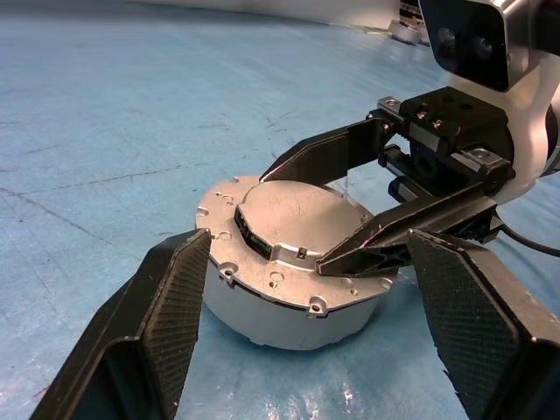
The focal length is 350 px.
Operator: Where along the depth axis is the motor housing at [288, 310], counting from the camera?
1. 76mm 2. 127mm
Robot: 2
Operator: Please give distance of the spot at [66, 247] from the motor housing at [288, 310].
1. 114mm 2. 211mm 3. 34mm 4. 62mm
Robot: 1
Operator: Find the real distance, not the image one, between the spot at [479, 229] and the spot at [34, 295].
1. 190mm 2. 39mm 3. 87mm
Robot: 1
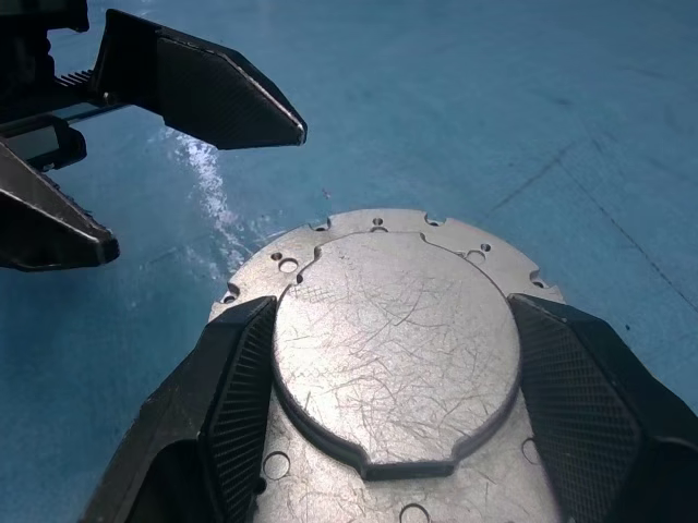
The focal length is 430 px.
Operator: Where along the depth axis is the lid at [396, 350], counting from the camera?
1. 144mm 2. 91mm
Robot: 2
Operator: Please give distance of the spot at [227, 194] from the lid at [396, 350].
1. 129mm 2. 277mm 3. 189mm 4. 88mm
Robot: 1
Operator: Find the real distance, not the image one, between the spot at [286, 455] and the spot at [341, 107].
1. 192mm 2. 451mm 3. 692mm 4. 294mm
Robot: 1
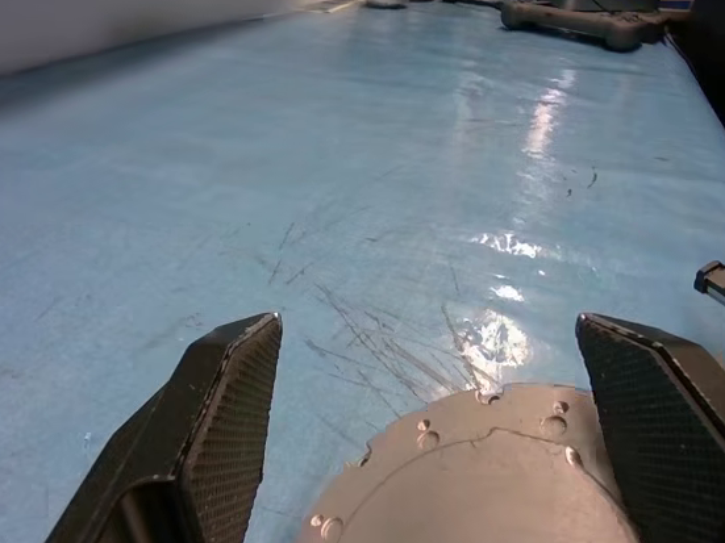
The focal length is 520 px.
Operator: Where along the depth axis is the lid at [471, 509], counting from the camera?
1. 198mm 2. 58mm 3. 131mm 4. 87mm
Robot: 4
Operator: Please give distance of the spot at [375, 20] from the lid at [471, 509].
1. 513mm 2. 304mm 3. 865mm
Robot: 3
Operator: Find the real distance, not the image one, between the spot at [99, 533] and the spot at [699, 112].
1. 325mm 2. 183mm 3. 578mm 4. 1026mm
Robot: 3
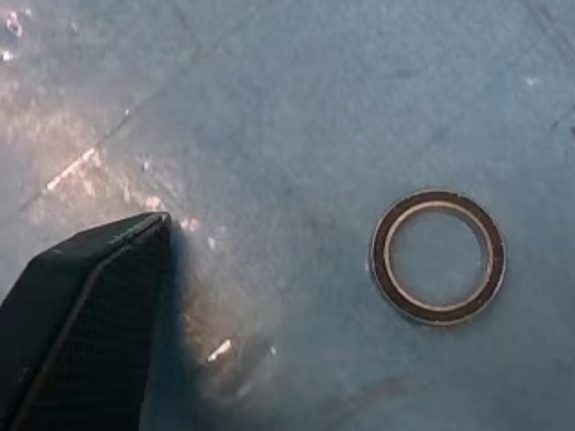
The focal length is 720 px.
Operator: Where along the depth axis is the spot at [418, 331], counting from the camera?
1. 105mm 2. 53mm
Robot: 1
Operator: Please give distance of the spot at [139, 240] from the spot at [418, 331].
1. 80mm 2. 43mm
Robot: 2
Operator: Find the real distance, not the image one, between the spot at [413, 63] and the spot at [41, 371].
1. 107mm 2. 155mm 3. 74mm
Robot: 3
